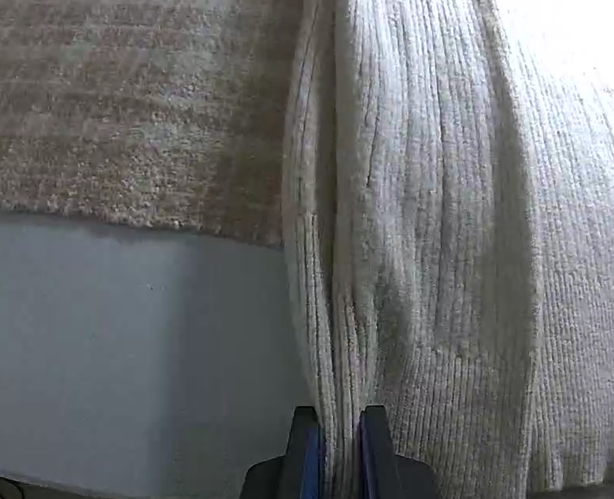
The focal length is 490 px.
Work out how far the sweater at (475, 170) is from the point at (44, 249). Answer in mm. Reply in plain English.
136 mm or so.
The point at (44, 249) is how far from the camera in mm? Reply in plain English.
129 mm or so.
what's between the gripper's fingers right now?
a fold of ribbed knit fabric
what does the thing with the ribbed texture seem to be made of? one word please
yarn
From this vantage point, how far off is the sweater at (475, 170) in mm? Reply in plain English.
149 mm from the camera.
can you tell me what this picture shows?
a dark two-fingered gripper is at the edge of a light ribbed knit garment, with a plain grey surface and a brownish textured rug-like material to the left.
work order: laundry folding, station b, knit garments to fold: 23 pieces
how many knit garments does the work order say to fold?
23 pieces
